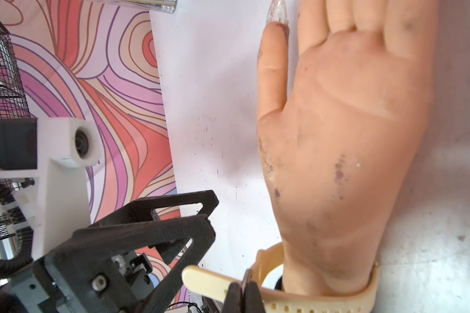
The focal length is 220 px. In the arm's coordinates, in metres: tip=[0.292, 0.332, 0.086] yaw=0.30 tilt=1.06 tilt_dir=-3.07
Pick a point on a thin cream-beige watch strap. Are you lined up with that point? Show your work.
Thin cream-beige watch strap: pixel (318, 309)
Going straight down, the gripper lands at: (310, 267)
Gap right in the image: about 0.012 m
Gap up in the image: about -0.011 m
Image right, in the arm's axes = (cos(yaw), sin(yaw)) = (cos(0.30), sin(0.30)) = (0.955, 0.296)
Image up, in the arm's axes = (-sin(yaw), cos(yaw)) = (-0.296, 0.955)
Move = gap right * image right + gap up * image up = 0.012 * (0.955, 0.296) + (-0.011) * (-0.296, 0.955) = (0.015, -0.007) m
Target = tip + move = (0.292, 0.332) + (0.015, -0.007) = (0.307, 0.325) m
Distance to move = sqrt(0.015^2 + (-0.007)^2) = 0.017 m
Lined up (within 0.02 m)? 0.017 < 0.02, so yes
